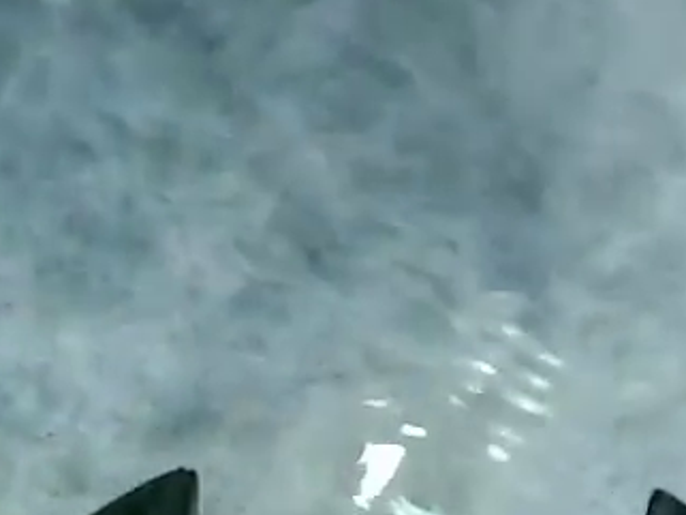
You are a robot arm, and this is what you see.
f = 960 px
Q: Estimate the distance between the camera and pixel (612, 434).
A) 0.273 m
B) 0.079 m
C) 0.147 m
A: C
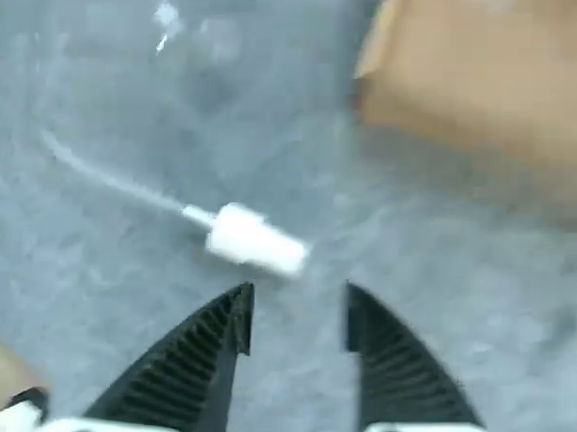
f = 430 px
Q: Estimate the distance between the camera and pixel (249, 402).
A) 0.194 m
B) 0.276 m
C) 0.137 m
D) 0.393 m
A: A
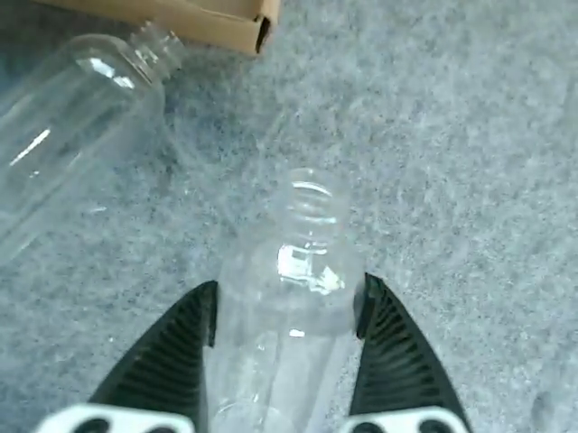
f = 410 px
Q: Estimate the distance between the camera and pixel (433, 382).
A) 0.128 m
B) 0.056 m
C) 0.193 m
D) 0.085 m
A: D
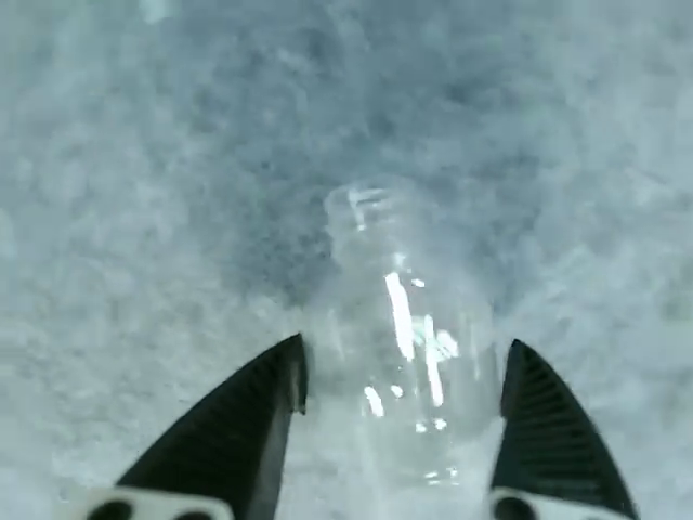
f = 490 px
Q: Estimate the distance between the camera and pixel (145, 503).
A) 0.072 m
B) 0.016 m
C) 0.027 m
D) 0.044 m
A: A
